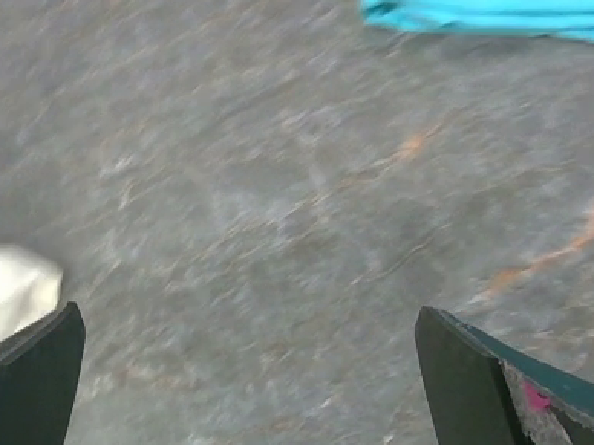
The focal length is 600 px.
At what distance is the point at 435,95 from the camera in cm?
39.2

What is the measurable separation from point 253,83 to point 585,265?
0.242 m

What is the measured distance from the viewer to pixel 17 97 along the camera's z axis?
468mm

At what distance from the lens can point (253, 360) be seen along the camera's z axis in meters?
0.352

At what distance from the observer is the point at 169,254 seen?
388 mm

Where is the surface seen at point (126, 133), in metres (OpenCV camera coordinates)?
(-0.125, -0.065, 0.432)

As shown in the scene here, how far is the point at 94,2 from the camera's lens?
489 millimetres

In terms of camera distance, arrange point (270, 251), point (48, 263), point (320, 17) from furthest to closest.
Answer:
point (320, 17) > point (48, 263) > point (270, 251)

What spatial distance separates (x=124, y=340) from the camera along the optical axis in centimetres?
37.2

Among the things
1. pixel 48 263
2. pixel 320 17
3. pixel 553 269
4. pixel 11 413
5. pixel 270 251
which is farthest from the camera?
pixel 320 17

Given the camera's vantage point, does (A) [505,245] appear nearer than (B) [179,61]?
Yes

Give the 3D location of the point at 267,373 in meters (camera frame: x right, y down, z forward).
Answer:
(-0.018, 0.088, 0.347)

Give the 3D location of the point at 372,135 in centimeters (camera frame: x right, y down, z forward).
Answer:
(4.8, -5.6, 39.1)

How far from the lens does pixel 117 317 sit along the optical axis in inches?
14.93

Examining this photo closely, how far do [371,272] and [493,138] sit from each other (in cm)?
11.2

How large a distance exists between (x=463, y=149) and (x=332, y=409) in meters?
0.175

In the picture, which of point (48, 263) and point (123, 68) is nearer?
point (48, 263)

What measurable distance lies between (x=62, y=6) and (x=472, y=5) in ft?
1.082

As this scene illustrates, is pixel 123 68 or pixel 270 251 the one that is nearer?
pixel 270 251

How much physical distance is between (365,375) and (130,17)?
332 millimetres

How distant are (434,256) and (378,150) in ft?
0.256

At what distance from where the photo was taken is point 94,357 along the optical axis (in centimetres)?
37.2

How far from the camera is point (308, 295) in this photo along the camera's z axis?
36.0 cm
